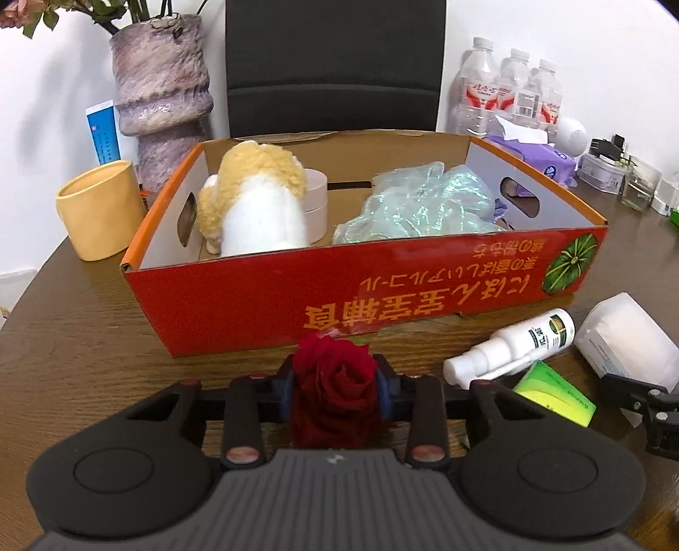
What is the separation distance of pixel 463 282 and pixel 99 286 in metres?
0.29

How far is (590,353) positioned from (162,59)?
0.48m

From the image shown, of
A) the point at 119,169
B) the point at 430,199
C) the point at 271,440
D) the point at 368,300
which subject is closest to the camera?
the point at 271,440

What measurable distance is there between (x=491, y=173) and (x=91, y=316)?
42.5 centimetres

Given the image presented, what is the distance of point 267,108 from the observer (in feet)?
1.03

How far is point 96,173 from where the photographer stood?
0.885ft

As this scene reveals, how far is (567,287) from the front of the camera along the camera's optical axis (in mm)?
214

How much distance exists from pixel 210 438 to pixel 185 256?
132 millimetres

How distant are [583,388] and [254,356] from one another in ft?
0.70

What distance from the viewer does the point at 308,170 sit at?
0.866 feet

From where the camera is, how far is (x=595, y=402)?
0.14 m

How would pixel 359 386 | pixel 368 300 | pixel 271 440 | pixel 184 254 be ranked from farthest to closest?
pixel 184 254
pixel 368 300
pixel 271 440
pixel 359 386

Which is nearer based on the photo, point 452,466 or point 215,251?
point 452,466

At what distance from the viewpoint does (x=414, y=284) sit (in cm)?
16.9

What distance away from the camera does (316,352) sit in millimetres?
135

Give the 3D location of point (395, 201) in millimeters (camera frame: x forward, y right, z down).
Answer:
(225, 43, -61)

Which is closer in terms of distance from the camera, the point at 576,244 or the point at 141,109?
the point at 576,244

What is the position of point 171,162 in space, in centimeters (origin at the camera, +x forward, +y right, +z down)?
(34.6, -21.2, -15.7)

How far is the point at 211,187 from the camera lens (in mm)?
217

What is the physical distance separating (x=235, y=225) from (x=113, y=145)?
0.34m

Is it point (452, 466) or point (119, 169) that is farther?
point (119, 169)

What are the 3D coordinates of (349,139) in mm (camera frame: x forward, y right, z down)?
(325, 14, -161)

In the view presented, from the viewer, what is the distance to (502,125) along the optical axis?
0.38m
